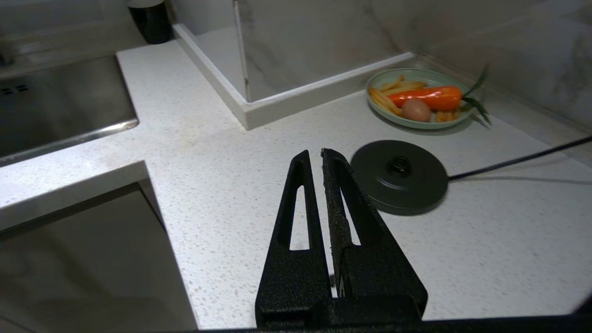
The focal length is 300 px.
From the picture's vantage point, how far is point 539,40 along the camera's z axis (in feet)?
1.51

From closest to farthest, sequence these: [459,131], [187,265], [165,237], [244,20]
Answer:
1. [187,265]
2. [244,20]
3. [459,131]
4. [165,237]

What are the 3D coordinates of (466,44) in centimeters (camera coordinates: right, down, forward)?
(32.4, -23.7, 55.9)

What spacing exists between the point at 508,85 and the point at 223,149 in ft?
1.69

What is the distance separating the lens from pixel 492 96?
0.55 meters

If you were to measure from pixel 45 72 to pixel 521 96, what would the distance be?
1.05 metres

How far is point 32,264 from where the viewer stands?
512mm

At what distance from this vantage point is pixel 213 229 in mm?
386

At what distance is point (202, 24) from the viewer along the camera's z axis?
1.887 ft

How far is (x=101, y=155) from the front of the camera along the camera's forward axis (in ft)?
1.61

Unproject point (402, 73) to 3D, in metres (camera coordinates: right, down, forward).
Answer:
(0.224, -0.201, 0.622)

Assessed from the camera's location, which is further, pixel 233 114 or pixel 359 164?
pixel 233 114

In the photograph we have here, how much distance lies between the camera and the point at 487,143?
489 mm

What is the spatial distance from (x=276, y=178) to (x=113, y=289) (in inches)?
19.63

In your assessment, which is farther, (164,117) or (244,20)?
(164,117)

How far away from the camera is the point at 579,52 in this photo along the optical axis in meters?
0.43

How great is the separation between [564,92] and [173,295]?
36.71 inches

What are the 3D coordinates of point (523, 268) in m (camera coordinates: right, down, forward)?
(0.263, 0.116, 0.340)

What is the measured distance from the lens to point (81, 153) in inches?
19.47

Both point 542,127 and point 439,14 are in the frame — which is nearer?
point 542,127

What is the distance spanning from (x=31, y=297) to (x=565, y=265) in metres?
0.85

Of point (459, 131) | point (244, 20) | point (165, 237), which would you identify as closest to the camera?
point (244, 20)

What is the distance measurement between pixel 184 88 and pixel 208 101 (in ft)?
0.28
